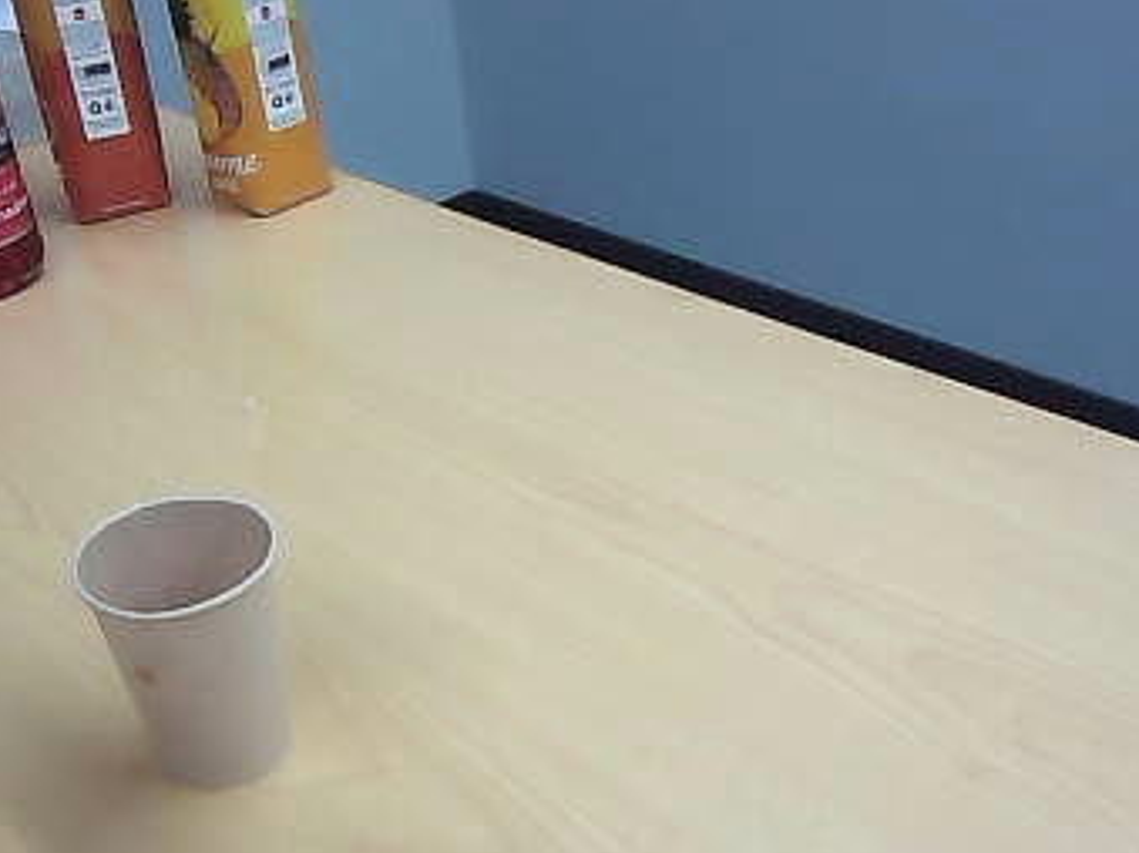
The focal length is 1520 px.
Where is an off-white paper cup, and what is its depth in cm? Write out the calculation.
Location: (176, 575)
Opposite edges: (170, 497), (189, 779)
Span in the image = sqrt((189 - 170)**2 + (779 - 497)**2) = 283 px
Real span ~ 10.6 cm
Depth = focal length * real span / span in the image = 1520 * 10.6 / 283 = 56.9 cm
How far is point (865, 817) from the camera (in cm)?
53.5
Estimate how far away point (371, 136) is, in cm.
266.7
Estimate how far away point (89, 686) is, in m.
0.643
